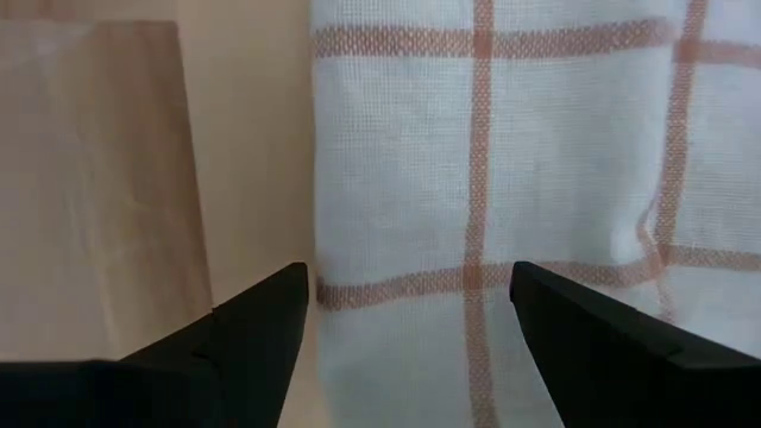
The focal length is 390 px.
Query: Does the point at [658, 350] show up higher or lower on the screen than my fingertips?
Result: lower
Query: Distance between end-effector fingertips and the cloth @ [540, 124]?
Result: 5.8 cm
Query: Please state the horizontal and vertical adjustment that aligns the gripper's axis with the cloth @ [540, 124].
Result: 3.6 cm to the right, 4.1 cm up
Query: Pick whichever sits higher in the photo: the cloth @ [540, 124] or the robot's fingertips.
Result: the cloth @ [540, 124]
